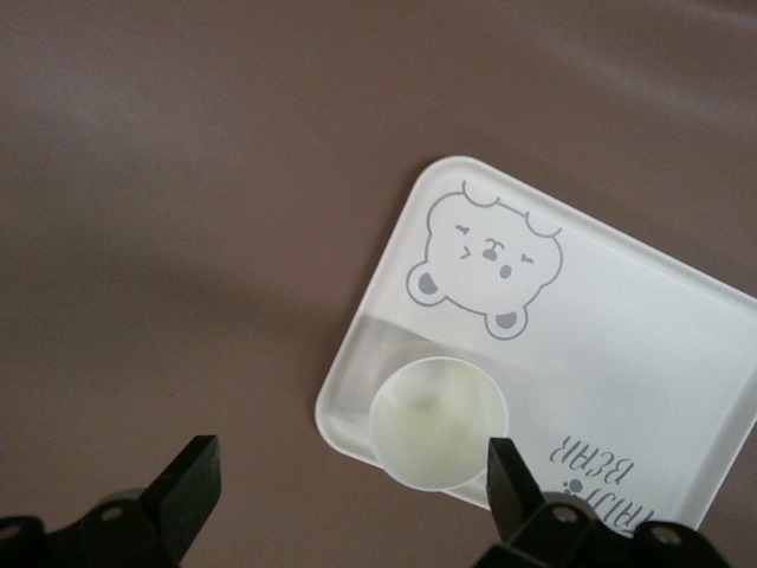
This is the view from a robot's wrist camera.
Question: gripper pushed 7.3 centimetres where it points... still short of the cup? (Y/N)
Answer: Y.

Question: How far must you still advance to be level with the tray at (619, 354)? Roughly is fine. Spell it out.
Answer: Seventeen centimetres.

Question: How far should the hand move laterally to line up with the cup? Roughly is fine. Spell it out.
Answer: Right by five centimetres.

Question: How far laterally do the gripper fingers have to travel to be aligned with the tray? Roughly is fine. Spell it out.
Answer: Right by nineteen centimetres.

